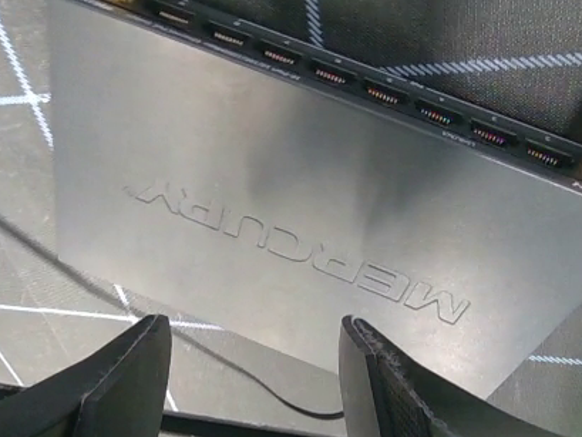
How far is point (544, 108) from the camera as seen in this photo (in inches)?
5.86

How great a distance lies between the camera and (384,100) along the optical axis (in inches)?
5.86

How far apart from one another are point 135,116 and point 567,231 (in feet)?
0.381

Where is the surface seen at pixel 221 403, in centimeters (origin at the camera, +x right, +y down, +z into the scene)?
(-3.5, 9.4, 27.5)

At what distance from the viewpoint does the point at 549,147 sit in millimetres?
146

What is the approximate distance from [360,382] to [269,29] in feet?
0.316

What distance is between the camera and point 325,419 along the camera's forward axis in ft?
0.847

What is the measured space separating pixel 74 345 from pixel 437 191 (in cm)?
21.5

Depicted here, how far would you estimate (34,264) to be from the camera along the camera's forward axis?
249mm

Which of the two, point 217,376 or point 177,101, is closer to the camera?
point 177,101

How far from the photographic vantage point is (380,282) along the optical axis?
16.6 centimetres

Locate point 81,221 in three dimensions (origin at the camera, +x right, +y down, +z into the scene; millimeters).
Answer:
(-71, 1, 185)

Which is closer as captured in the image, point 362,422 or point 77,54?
point 362,422

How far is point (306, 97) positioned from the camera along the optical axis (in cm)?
13.9

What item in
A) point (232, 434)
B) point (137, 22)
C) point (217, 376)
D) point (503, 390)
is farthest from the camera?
point (232, 434)

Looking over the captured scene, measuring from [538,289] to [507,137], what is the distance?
0.042 meters

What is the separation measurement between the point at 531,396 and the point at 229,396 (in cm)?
13.6

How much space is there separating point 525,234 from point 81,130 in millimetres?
126

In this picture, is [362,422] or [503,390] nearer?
[362,422]

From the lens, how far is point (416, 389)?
3.65 inches

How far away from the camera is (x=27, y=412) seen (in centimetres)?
7.4

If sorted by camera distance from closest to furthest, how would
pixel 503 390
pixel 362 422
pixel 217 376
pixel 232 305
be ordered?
1. pixel 362 422
2. pixel 232 305
3. pixel 503 390
4. pixel 217 376

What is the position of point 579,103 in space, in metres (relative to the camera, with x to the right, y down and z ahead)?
(0.073, -0.029, 0.146)
